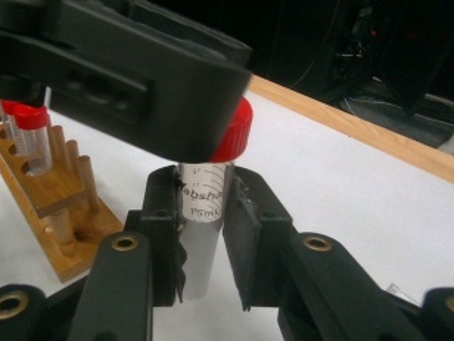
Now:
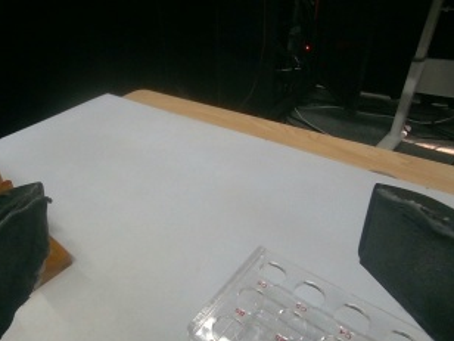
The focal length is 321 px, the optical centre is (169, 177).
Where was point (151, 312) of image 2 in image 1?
[220, 319]
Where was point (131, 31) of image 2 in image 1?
out of view
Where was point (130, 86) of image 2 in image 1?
hidden
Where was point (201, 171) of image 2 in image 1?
[274, 161]
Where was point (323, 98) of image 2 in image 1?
[378, 92]
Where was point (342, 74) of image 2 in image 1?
[409, 70]
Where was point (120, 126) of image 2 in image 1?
hidden
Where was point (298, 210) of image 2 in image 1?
[390, 228]
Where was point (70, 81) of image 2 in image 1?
hidden
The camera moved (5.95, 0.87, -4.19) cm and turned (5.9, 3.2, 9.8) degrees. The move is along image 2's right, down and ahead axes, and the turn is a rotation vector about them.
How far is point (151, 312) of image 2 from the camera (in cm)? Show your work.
Same point in image 1: (220, 319)
Lens distortion: small
Corrected for the turn = (220, 319) rotated by (-5.9, -3.2, -9.8) degrees = (231, 349)
Shift in x = 231 - 151 = 80 px
Pixels from centre = 231 - 169 = 62 px
Depth = (focal length * move right - pixels from centre * move ahead) / shift = (321 * 5.95 - 62 * (-4.19)) / 80 = (1909.95 - (-259.78)) / 80 = 2169.73 / 80 = 27.1 cm
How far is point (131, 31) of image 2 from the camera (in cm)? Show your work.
Same point in image 1: out of view, so can't triangulate
Depth ≈ 141.5 cm
